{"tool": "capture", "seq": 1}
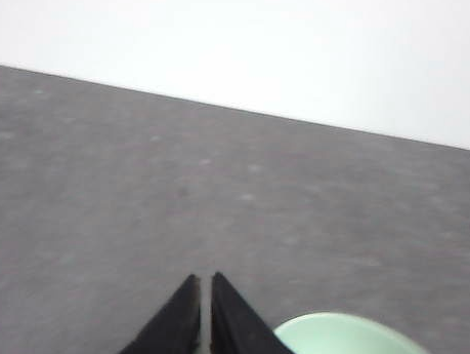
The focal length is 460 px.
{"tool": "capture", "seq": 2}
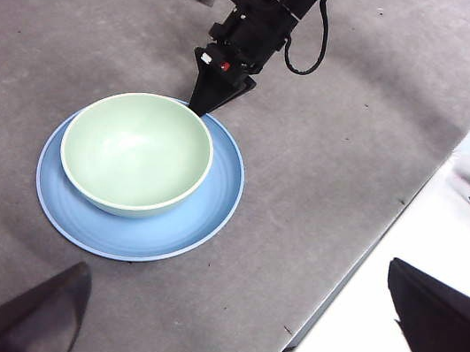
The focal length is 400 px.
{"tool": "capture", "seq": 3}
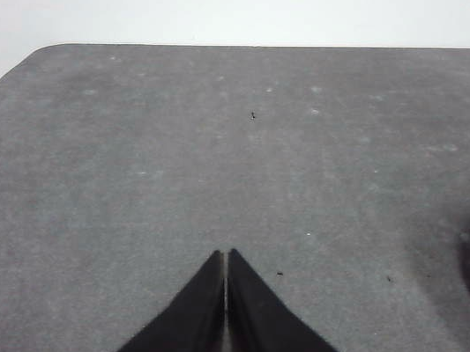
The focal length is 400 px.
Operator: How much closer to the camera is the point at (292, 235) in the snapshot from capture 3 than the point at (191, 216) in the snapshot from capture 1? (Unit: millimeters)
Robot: 177 millimetres.
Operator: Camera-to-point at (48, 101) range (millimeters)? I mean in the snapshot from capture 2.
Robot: About 473 millimetres.
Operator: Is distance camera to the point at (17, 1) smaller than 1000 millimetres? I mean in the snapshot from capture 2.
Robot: Yes.
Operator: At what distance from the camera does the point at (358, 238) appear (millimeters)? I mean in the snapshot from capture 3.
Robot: About 309 millimetres.
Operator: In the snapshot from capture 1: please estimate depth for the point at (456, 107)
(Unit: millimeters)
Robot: About 820 millimetres.
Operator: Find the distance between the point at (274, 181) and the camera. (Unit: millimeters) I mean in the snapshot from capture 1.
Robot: About 595 millimetres.
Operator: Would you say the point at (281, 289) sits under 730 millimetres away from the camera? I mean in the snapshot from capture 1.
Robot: Yes.
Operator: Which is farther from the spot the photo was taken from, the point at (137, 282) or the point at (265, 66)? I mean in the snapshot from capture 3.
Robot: The point at (265, 66).
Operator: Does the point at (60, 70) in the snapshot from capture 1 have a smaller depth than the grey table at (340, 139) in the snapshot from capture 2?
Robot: No.
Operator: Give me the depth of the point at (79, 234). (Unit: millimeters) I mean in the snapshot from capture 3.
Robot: About 303 millimetres.
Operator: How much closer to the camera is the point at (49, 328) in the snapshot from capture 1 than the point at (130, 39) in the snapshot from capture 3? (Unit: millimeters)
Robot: 369 millimetres.
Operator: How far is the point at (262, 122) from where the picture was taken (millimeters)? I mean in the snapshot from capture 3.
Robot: About 471 millimetres.
